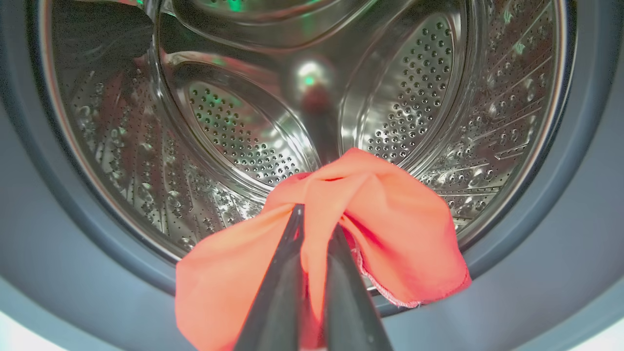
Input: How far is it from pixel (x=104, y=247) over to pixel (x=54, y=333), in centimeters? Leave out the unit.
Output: 5.7
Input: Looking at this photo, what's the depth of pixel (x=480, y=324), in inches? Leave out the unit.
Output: 5.2
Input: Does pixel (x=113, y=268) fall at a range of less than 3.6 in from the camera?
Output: no
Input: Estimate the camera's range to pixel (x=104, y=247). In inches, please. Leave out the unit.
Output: 6.5
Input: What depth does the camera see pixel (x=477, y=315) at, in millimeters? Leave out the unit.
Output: 136
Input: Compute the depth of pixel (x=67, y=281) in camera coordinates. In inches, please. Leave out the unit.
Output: 5.3
